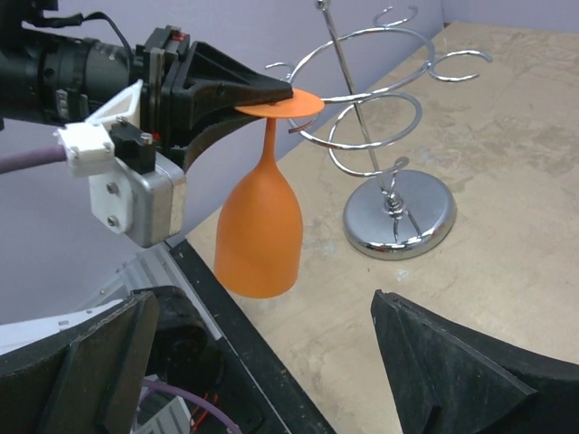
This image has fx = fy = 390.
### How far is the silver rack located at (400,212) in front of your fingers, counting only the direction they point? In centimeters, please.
about 28.1 cm

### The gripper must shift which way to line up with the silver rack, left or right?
right

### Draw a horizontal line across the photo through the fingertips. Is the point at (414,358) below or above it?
below

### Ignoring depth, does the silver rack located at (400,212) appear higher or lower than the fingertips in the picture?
higher

